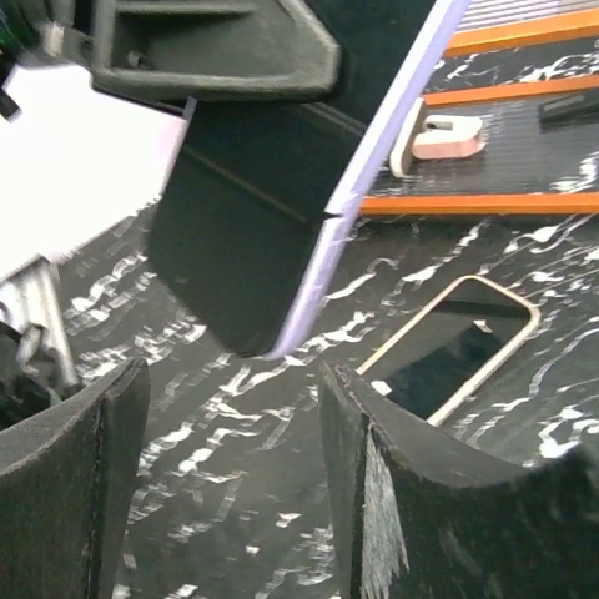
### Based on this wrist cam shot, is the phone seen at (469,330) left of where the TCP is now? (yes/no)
No.

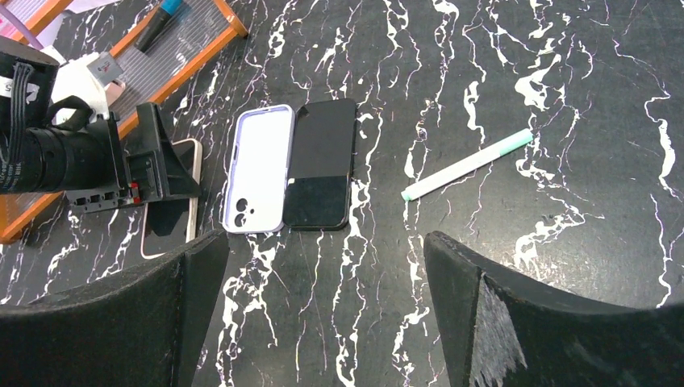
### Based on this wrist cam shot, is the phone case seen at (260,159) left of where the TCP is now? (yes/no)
Yes.

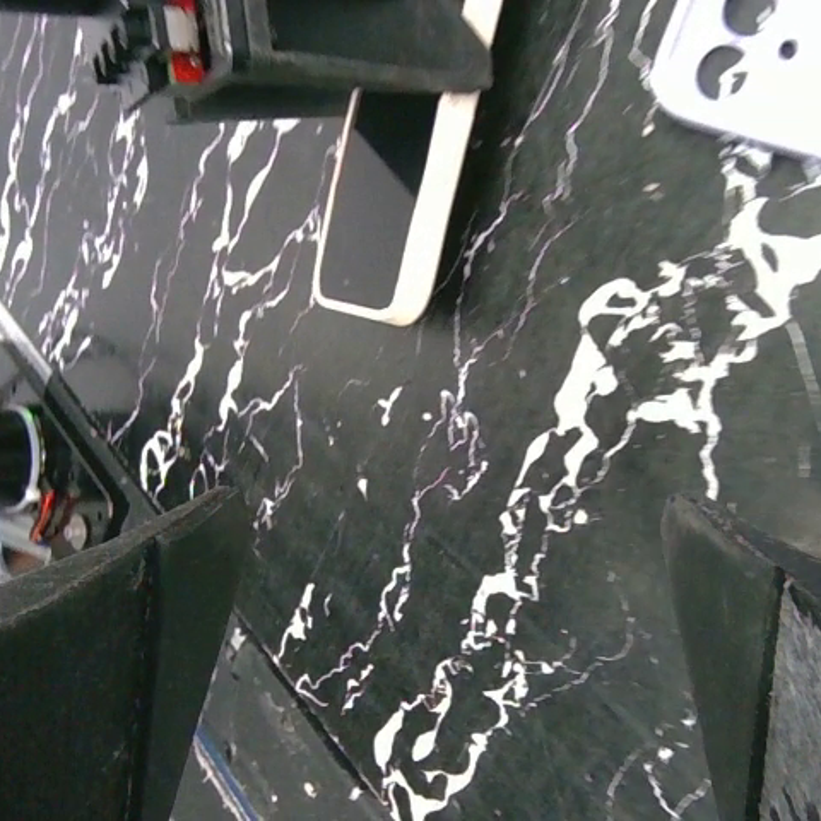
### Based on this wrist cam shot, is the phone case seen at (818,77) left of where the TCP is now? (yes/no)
No.

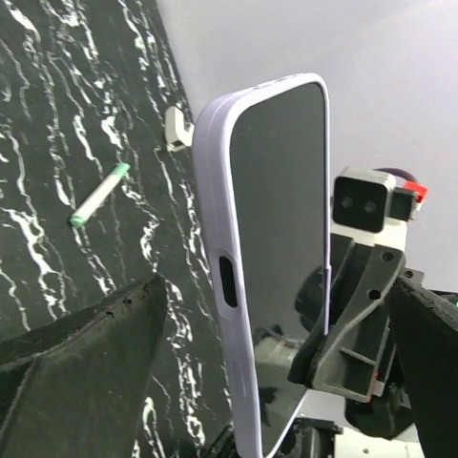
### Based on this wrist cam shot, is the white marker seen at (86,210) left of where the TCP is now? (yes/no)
Yes.

